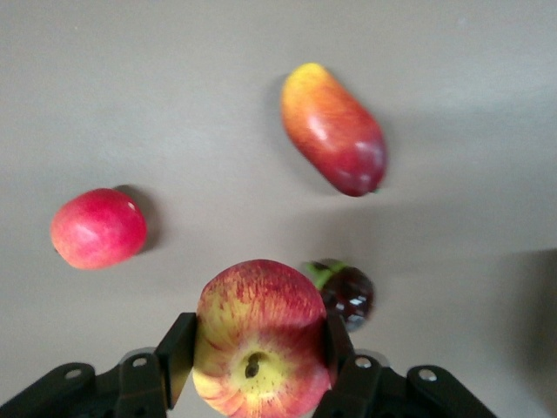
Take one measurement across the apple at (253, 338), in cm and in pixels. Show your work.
Actual size: about 5.6 cm
Endpoints: (196, 338), (323, 338)
Size in the image = 323 - 196 = 127 px
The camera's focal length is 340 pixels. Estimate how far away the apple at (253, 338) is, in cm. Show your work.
Distance from the camera = focal length * actual size / size in the image = 340 * 5.6 / 127 = 15.0 cm
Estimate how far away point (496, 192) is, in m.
0.322
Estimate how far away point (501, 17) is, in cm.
28.9
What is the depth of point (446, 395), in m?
0.096
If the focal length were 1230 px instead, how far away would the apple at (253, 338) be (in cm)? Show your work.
Distance from the camera = focal length * actual size / size in the image = 1230 * 5.6 / 127 = 54.2 cm
